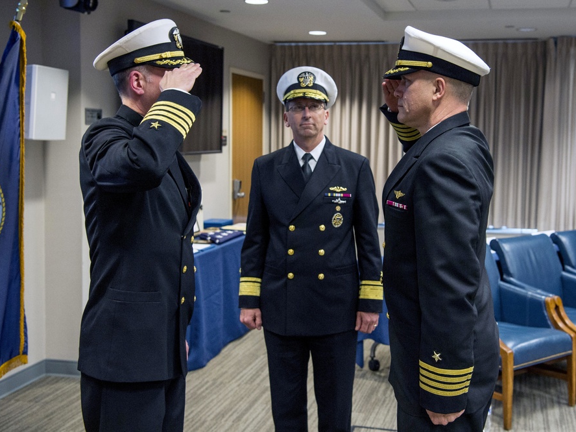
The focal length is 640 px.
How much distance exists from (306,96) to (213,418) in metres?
1.98

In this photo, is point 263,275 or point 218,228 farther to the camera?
point 218,228

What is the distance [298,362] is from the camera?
2383 mm

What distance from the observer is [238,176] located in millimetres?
6356

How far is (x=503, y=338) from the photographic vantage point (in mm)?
3526

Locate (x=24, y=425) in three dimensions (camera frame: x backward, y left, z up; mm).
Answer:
(-3394, 1384, -1101)

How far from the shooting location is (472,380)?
1618 millimetres

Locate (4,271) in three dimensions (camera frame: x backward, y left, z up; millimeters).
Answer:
(-3059, 1342, -263)

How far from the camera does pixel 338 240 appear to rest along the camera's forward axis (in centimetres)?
240

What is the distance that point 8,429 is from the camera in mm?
3348

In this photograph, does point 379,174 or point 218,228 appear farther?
point 379,174

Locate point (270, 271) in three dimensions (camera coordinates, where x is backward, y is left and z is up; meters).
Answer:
(-2.44, 0.07, -0.21)

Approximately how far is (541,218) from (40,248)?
4.63 meters

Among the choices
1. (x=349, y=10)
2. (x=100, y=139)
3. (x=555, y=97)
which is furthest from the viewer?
(x=555, y=97)

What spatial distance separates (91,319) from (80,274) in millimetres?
2398

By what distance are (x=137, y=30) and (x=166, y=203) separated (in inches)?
17.9

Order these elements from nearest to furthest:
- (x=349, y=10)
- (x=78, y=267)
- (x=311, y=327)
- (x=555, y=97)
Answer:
(x=311, y=327) < (x=78, y=267) < (x=349, y=10) < (x=555, y=97)

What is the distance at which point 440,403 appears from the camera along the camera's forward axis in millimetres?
1503

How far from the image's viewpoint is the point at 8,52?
2.91m

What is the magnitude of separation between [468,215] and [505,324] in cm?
266

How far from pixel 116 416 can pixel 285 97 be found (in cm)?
138

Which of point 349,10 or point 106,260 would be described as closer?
point 106,260

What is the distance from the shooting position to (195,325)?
4.22m
